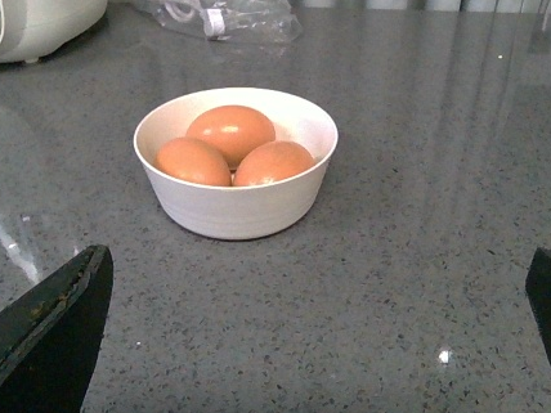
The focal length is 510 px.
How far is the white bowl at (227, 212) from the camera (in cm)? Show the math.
Real size ~ 10.4 cm
Edges: (143, 164), (327, 164)
Apparent size = 327 - 143 = 184 px
Depth = focal length * real size / apparent size = 510 * 10.4 / 184 = 28.8 cm
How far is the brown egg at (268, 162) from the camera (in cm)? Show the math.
Real size ~ 4.3 cm
Edges: (235, 171), (308, 153)
Apparent size = sqrt((308 - 235)**2 + (171 - 153)**2) = 75 px
Depth = focal length * real size / apparent size = 510 * 4.3 / 75 = 29.2 cm
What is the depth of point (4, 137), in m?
0.40
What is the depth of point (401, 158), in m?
0.37
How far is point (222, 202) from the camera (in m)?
0.26
